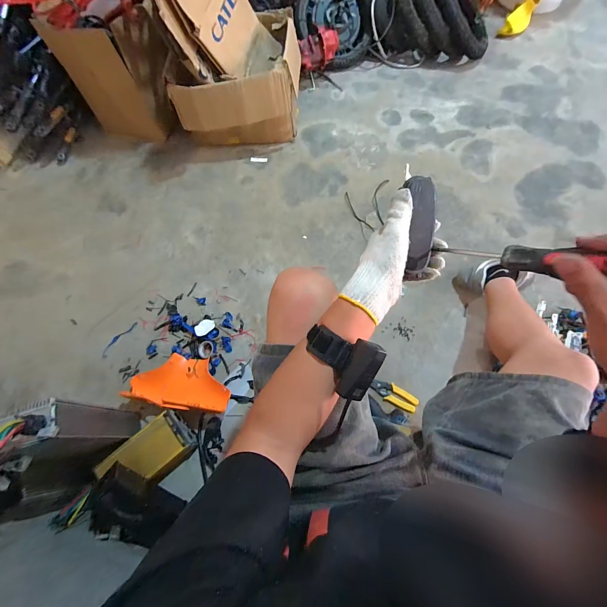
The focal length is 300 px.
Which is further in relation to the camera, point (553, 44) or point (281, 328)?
point (553, 44)

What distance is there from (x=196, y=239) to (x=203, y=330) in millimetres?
350

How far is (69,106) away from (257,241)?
991 mm

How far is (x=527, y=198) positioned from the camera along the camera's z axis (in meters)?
1.163

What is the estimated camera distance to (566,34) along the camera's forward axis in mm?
1576

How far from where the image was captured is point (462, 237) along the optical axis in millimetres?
1077

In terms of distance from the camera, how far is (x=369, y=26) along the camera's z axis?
4.452 ft

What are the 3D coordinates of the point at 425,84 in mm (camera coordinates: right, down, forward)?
(574, -1029, 1391)

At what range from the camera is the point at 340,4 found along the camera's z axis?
1.344 meters

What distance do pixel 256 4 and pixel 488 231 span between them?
1.538 meters

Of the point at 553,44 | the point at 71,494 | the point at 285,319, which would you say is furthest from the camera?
the point at 553,44

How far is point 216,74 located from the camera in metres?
1.032

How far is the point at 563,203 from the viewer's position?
1.124 m

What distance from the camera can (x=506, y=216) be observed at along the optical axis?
111.3 cm

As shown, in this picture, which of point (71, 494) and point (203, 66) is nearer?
point (71, 494)

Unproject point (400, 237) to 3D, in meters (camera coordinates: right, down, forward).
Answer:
(0.118, -0.080, 0.358)

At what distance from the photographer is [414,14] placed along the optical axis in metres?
1.295

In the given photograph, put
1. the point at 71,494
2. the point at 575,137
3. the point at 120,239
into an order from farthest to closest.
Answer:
the point at 575,137 → the point at 120,239 → the point at 71,494

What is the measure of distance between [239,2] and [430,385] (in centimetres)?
143.0

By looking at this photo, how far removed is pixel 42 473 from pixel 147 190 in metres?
0.979

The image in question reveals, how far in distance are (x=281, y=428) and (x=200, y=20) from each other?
1236mm

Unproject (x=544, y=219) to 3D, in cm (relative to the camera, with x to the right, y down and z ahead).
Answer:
(93.0, -32.6, 113.8)

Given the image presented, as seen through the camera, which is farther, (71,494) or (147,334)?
(147,334)
